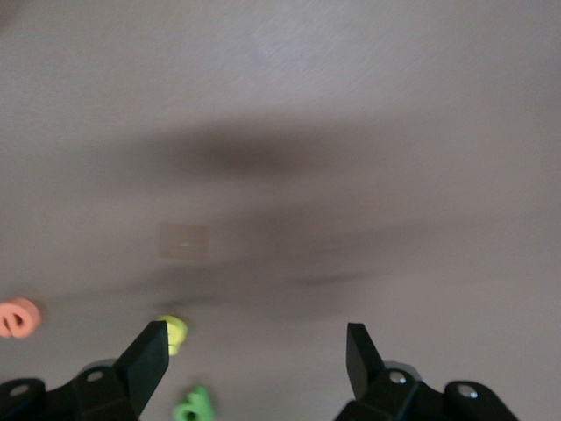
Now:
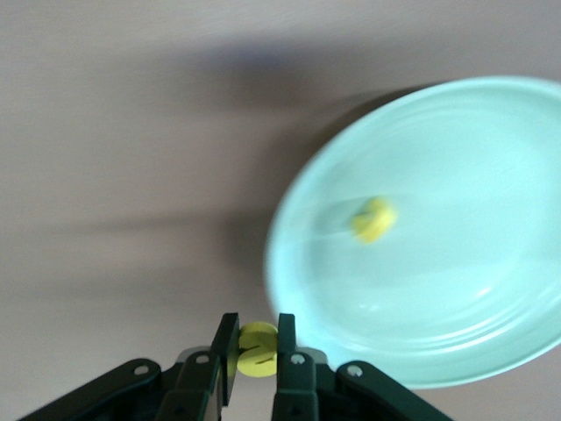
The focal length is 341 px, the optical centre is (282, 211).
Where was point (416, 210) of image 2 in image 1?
out of view
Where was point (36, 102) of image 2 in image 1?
out of view
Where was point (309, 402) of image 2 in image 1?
on the gripper
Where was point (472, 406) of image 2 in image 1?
out of view
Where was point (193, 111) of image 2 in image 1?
out of view
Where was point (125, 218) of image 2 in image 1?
[507, 73]
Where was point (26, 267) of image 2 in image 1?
[370, 149]
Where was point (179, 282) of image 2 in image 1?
[542, 159]
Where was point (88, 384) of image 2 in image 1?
on the gripper
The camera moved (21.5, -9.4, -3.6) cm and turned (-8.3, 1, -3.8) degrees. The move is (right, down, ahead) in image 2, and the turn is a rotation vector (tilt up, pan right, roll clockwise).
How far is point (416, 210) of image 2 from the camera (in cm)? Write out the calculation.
Same point in image 1: out of view, so can't triangulate
Estimated depth: about 19.6 cm
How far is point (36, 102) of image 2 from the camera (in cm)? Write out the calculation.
Same point in image 1: out of view, so can't triangulate
Estimated depth: about 17.4 cm
